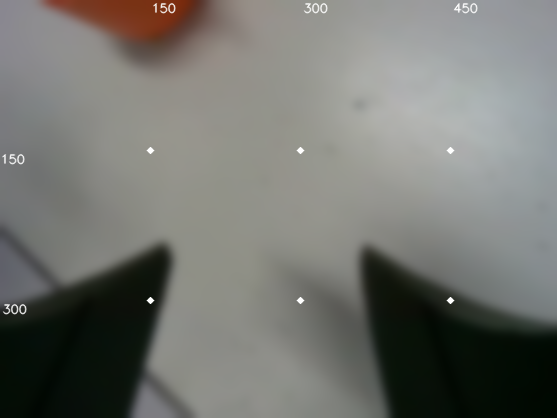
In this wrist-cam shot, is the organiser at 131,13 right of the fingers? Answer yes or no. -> No.
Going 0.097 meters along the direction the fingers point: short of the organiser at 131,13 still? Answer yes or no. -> Yes.
